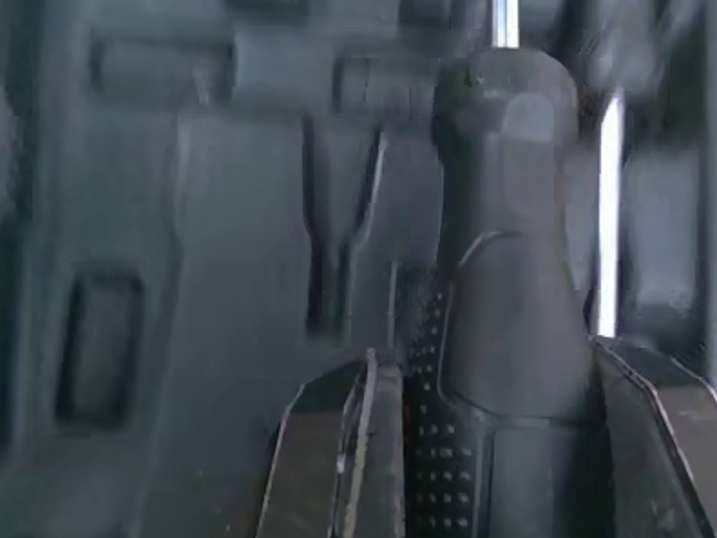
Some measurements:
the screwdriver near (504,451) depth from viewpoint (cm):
8
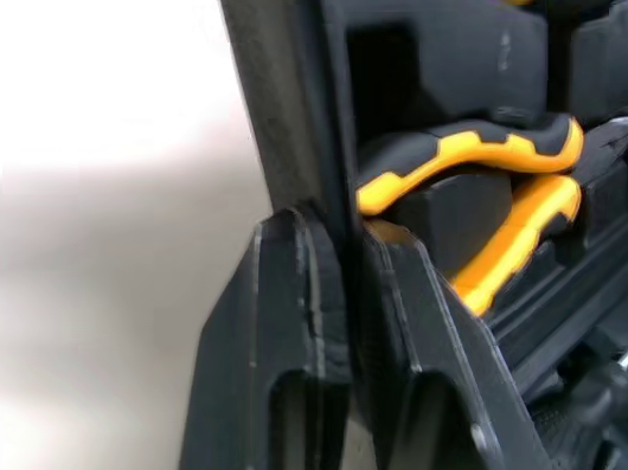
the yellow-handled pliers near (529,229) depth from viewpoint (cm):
11
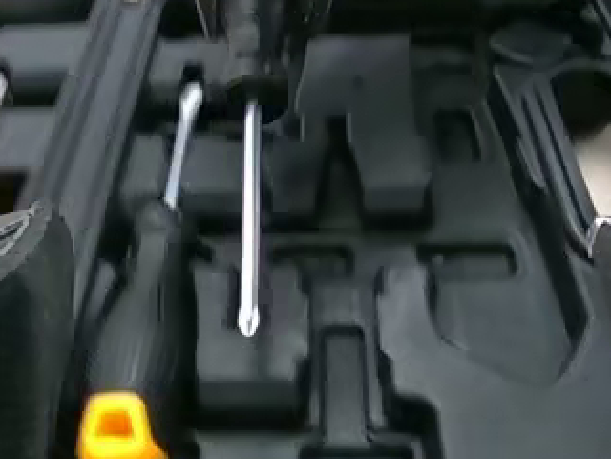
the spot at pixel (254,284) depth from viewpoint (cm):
20
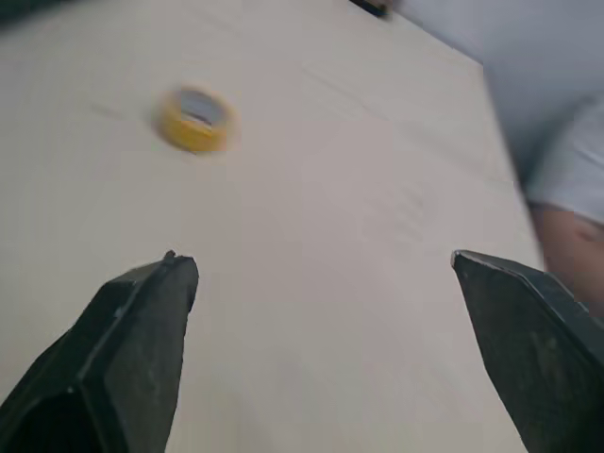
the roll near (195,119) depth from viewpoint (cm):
23
